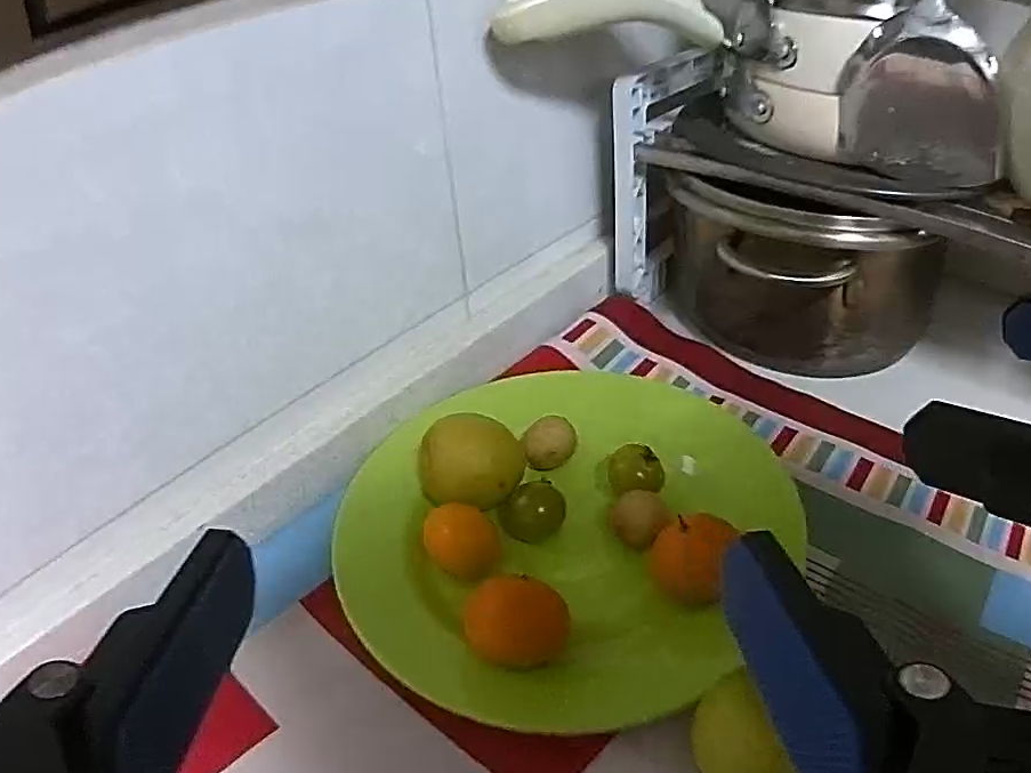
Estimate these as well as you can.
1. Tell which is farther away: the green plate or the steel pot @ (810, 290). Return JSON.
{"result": "steel pot"}
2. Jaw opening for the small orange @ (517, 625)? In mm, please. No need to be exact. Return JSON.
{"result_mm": 42}
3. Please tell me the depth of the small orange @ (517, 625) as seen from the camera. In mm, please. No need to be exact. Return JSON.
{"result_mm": 253}
